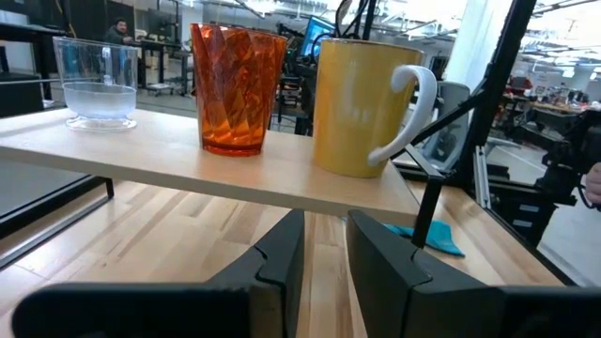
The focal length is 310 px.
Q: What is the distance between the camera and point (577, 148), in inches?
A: 26.8
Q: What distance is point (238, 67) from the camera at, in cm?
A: 26.2
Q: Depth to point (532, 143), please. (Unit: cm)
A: 81.7
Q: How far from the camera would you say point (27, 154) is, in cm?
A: 24.5
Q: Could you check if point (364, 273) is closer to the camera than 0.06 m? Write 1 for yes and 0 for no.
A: 0
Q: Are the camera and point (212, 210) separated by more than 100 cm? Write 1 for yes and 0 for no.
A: 0
